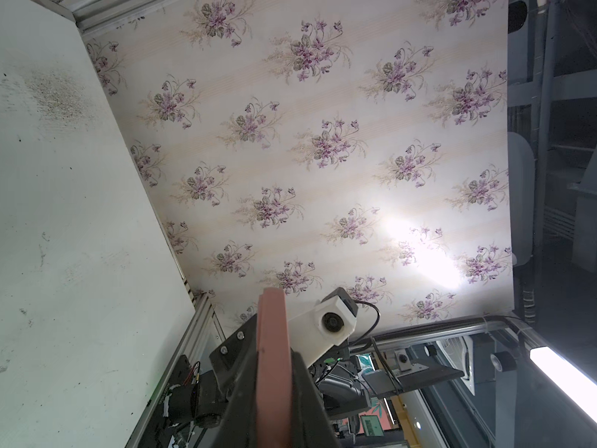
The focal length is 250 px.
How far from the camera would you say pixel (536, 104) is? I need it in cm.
205.1 centimeters
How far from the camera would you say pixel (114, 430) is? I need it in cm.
38.5 centimeters
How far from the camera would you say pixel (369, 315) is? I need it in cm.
86.4 centimeters
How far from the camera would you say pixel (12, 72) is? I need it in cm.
34.0 centimeters
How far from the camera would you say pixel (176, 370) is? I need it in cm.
55.7 centimeters
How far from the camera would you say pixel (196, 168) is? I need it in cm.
68.1 centimeters
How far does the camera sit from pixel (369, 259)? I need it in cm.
80.5 centimeters
